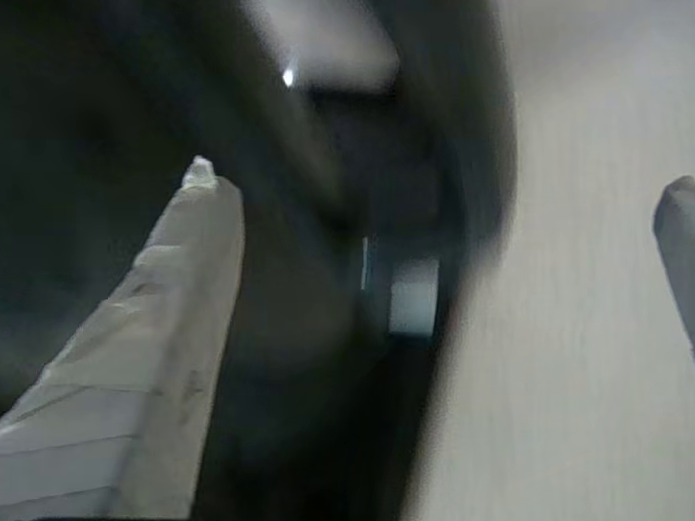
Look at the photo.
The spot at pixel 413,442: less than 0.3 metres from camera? yes
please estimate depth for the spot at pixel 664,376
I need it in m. The camera is 0.248 metres from the spot at pixel 664,376.
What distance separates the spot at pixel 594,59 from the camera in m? 0.313 metres, roughly.
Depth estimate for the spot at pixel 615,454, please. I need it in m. Approximately 0.242 metres.
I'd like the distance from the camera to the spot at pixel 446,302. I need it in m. Roughly 0.280 metres.
